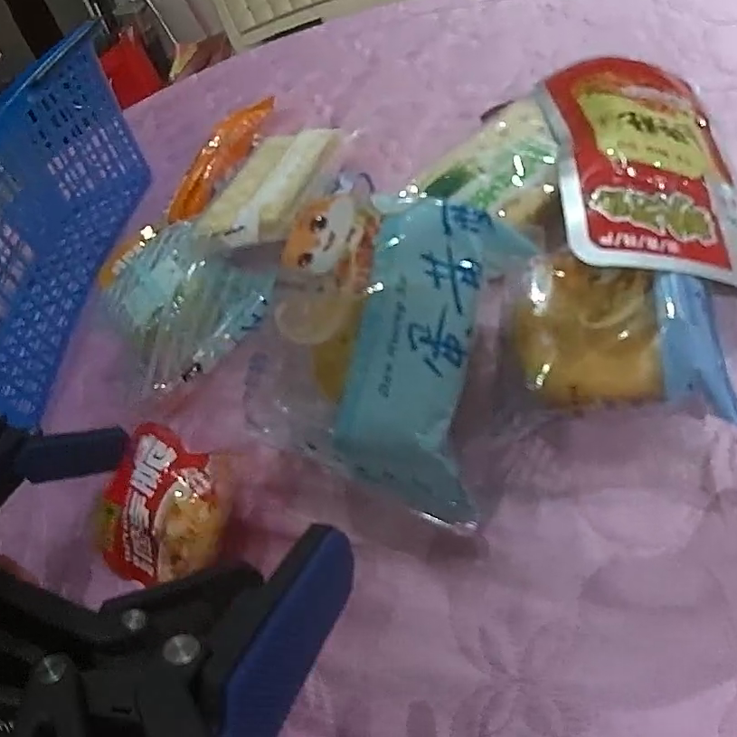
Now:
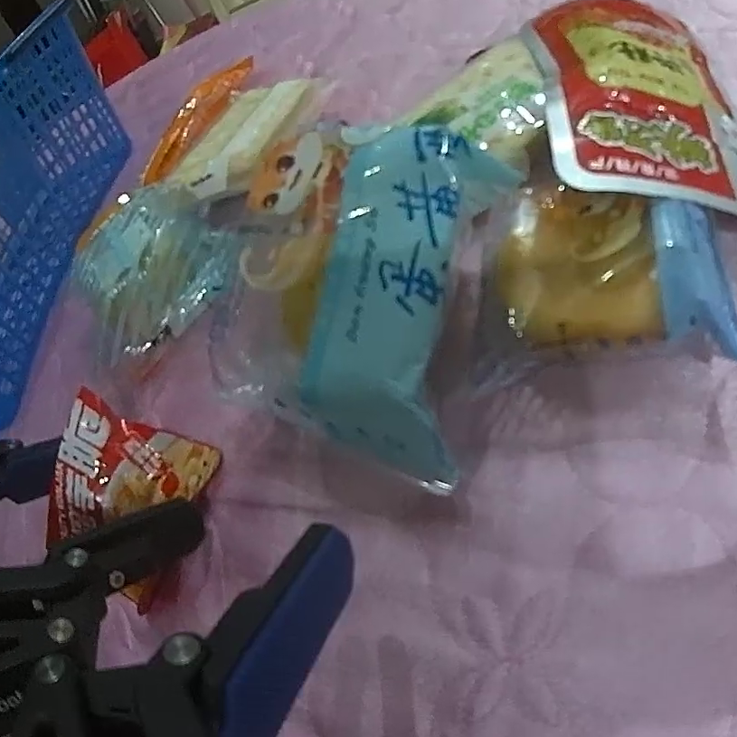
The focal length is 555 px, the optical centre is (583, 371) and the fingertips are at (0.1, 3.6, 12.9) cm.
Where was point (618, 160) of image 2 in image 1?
[625, 235]
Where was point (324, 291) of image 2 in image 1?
[357, 348]
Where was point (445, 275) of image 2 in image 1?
[469, 339]
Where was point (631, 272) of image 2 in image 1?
[635, 339]
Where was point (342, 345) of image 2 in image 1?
[375, 399]
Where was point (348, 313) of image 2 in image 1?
[380, 370]
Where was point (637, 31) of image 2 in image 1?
[644, 97]
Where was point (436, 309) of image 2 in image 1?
[460, 370]
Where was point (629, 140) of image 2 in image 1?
[636, 215]
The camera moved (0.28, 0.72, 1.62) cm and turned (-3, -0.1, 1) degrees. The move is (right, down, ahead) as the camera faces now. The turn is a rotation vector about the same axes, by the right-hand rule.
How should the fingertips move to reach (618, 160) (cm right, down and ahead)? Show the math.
Same point in image 1: (625, 235)
Lens distortion: too large to triangulate
Depth ≈ 13.2 cm
Right of the camera ≈ 0.9 cm
Down from the camera ≈ -5.3 cm
Offset = (right, down, depth) − fingertips = (0.9, -5.3, 13.2) − (0.1, 3.6, 12.9) = (0.8, -8.9, 0.3) cm
If I closed now, would that point be between the fingertips? no
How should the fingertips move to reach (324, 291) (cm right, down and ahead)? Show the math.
Same point in image 1: (357, 348)
Lens distortion: too large to triangulate
Depth ≈ 12.4 cm
Right of the camera ≈ -6.3 cm
Down from the camera ≈ -2.0 cm
Offset = (right, down, depth) − fingertips = (-6.3, -2.0, 12.4) − (0.1, 3.6, 12.9) = (-6.4, -5.6, -0.5) cm
If I closed now, would that point be between the fingertips? no
